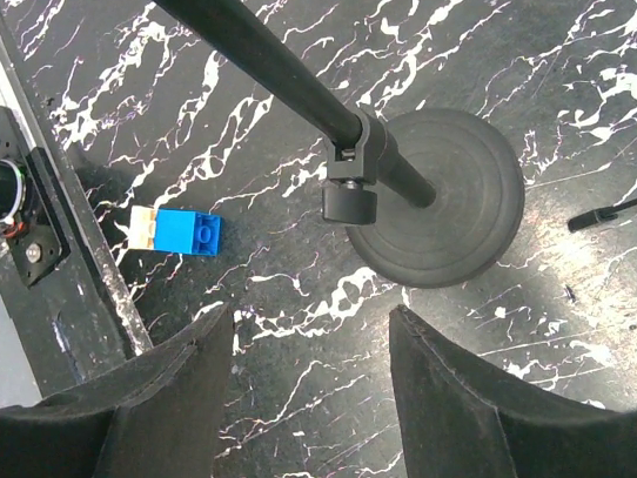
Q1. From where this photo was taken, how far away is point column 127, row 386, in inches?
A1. 3 inches

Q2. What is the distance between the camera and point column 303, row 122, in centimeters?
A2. 35 centimeters

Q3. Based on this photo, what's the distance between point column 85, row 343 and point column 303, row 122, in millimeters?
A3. 295 millimeters

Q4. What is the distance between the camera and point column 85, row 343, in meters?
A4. 0.43 meters

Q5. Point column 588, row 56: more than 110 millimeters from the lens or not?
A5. Yes

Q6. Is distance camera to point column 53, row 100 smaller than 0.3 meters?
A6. No

